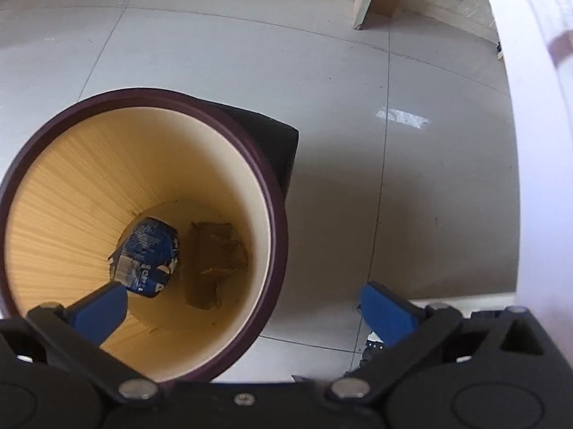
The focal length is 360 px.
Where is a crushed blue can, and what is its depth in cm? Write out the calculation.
Pixel: (145, 260)
Endpoints: (123, 241), (173, 273)
Apparent span = sqrt((173 - 123)^2 + (273 - 241)^2) = 59 px
True span: about 7.8 cm
Depth = focal length * true span / apparent span = 360 * 7.8 / 59 = 47.6 cm
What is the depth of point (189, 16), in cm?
92.8
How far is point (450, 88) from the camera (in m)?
0.88
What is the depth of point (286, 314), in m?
0.72
